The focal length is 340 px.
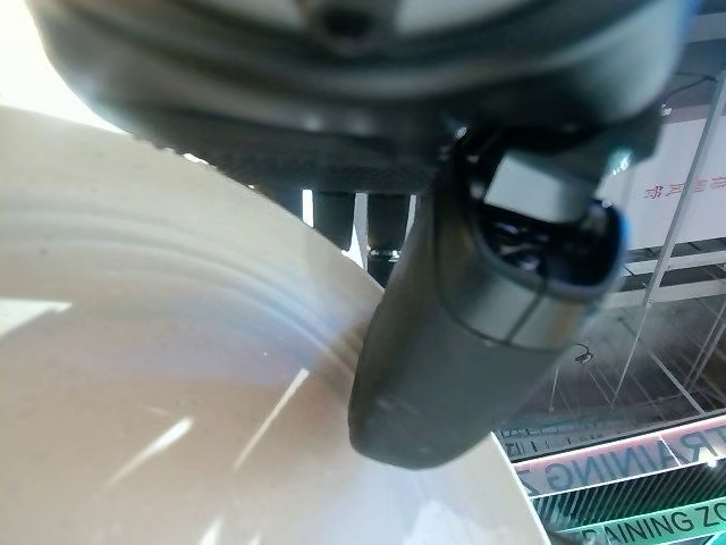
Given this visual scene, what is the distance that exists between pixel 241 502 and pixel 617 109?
12.0cm

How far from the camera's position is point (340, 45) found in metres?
0.045

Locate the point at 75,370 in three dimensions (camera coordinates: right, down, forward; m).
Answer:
(-0.074, 0.021, 0.086)

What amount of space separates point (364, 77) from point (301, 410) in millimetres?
83

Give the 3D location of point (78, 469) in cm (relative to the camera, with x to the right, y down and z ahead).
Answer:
(-7.5, 4.6, 8.6)

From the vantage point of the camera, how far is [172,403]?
0.092m

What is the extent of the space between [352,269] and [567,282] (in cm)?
4.7

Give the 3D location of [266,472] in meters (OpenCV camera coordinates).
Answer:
(-0.031, 0.053, 0.098)

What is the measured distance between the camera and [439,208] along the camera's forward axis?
0.173ft

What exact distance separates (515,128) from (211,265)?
7.0cm

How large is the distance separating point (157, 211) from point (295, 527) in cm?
9.1

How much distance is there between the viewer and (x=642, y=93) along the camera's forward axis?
0.048 m

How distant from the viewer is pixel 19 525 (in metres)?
0.078

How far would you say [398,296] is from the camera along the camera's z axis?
61 millimetres

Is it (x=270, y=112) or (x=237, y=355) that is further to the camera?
(x=237, y=355)

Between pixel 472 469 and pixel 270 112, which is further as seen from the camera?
pixel 472 469

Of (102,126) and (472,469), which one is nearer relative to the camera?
(102,126)

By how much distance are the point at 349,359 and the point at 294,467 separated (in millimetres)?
37

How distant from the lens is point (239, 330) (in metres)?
0.090

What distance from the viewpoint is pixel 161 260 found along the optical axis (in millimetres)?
81

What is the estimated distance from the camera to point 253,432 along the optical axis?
97 mm
